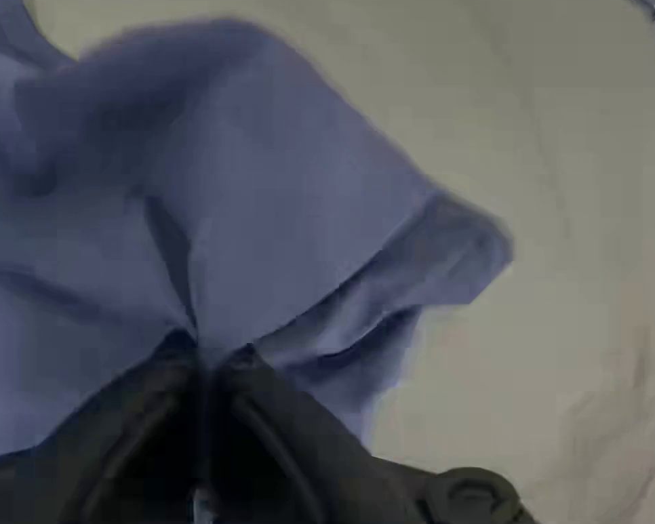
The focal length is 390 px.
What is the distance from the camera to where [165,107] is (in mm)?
147

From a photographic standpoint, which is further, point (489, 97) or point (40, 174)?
point (489, 97)

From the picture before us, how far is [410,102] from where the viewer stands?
0.668 ft

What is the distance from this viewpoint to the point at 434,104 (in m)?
0.211

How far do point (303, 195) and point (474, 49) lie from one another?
0.189 meters

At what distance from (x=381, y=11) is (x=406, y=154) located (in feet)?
0.350

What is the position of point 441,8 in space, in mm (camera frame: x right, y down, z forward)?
(99, -180, 244)

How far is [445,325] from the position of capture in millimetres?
189

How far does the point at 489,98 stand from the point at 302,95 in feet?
0.471

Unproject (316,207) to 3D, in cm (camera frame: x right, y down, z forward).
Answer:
(-0.5, -2.3, 16.3)

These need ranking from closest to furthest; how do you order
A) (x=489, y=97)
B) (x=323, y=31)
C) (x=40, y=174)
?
1. (x=40, y=174)
2. (x=323, y=31)
3. (x=489, y=97)

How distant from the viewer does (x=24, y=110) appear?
0.393ft

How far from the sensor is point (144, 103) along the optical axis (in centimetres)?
14.3

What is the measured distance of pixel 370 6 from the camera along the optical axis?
0.699ft

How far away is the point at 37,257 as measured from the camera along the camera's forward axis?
12.6 cm

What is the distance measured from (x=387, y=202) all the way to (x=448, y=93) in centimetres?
9.5

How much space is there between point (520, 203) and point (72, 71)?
255 millimetres

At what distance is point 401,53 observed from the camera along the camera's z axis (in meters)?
0.211

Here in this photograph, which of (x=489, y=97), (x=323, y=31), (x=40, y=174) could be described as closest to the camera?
(x=40, y=174)

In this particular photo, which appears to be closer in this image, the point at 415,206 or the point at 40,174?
the point at 40,174

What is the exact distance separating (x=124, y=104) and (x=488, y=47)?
0.262 m

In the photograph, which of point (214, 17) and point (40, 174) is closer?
point (40, 174)

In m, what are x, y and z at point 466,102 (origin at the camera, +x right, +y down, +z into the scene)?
(0.092, -0.093, 0.223)
